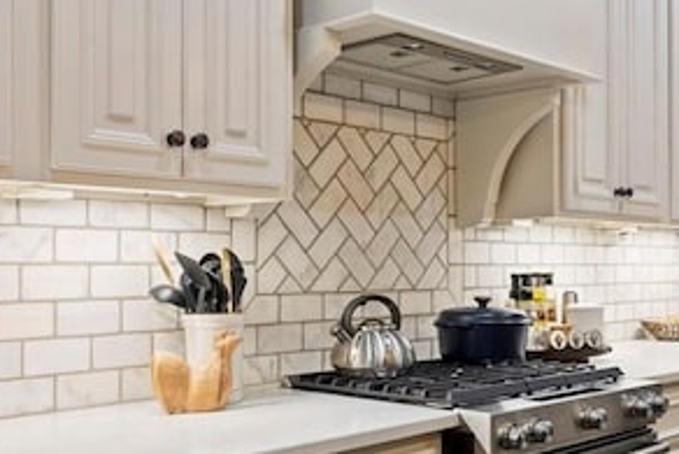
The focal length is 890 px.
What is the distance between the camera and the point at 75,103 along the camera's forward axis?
1701 millimetres

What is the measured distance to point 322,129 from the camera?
2.57 meters

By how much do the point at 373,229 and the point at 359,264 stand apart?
0.41ft

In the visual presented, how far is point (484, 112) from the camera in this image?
2932 mm

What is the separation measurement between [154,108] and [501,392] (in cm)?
100

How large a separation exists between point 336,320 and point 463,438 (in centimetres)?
73

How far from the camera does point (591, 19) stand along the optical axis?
8.99 ft

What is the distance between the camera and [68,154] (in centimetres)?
169

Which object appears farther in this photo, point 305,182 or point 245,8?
point 305,182

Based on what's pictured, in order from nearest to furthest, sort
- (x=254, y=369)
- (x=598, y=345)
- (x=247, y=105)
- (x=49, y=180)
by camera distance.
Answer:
(x=49, y=180)
(x=247, y=105)
(x=254, y=369)
(x=598, y=345)

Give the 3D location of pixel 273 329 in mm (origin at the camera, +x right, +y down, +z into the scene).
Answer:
(-177, 278, 2411)

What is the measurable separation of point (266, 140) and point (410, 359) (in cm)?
73

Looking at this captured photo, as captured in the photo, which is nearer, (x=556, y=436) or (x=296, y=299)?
(x=556, y=436)

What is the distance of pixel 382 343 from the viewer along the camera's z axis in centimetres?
229

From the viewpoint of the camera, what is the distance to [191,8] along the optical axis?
1.89 metres

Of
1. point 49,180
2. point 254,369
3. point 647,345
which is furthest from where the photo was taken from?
point 647,345

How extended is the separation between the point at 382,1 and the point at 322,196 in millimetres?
669

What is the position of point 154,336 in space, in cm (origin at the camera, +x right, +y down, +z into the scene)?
(-45, 27, 217)

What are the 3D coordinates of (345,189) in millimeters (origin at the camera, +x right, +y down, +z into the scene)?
(19, -107, 2627)

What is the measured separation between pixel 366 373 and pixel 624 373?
84 cm

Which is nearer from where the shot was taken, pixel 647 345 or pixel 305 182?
pixel 305 182

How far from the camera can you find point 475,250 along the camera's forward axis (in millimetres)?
3061

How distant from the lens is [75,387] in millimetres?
2018
